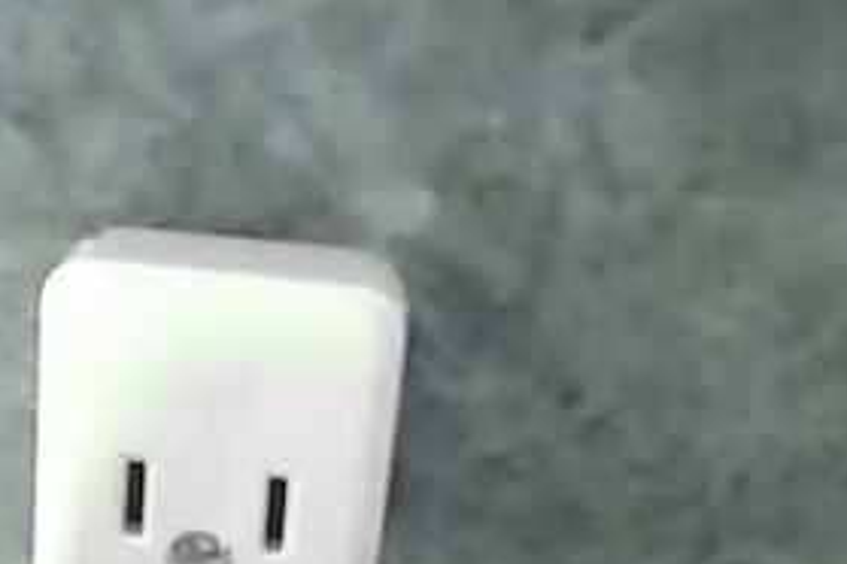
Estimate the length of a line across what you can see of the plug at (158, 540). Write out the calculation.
Actual size ≈ 3.1 cm
Edges: (35, 529), (376, 560)
Size in the image = sqrt((376 - 35)^2 + (560 - 529)^2) = 342 px
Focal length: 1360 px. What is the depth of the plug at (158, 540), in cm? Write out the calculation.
Depth = focal length * actual size / size in the image = 1360 * 3.1 / 342 = 12.3 cm
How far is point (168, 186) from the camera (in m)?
0.128
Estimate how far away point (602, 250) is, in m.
0.128
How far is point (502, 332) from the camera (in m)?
0.130
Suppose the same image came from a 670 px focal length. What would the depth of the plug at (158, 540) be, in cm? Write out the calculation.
Depth = focal length * actual size / size in the image = 670 * 3.1 / 342 = 6.1 cm
